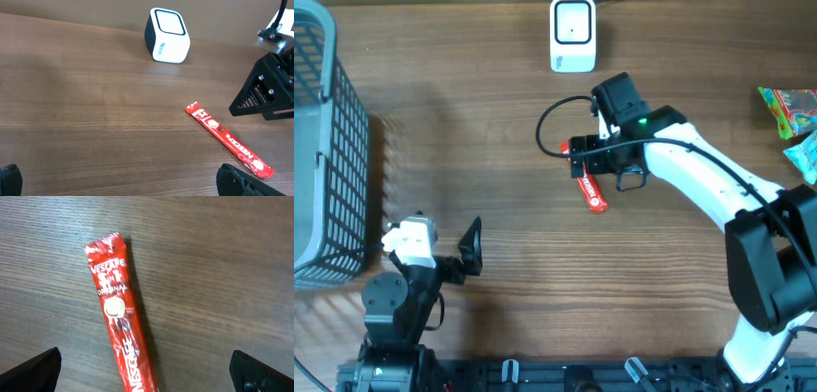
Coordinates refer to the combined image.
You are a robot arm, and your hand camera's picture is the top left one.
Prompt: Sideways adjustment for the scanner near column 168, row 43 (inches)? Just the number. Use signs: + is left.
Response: -4.2

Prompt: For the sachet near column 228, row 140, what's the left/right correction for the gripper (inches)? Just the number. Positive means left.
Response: -6.7

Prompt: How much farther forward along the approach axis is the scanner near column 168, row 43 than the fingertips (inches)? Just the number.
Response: 15.2

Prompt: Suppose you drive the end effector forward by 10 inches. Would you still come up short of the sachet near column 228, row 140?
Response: Nope

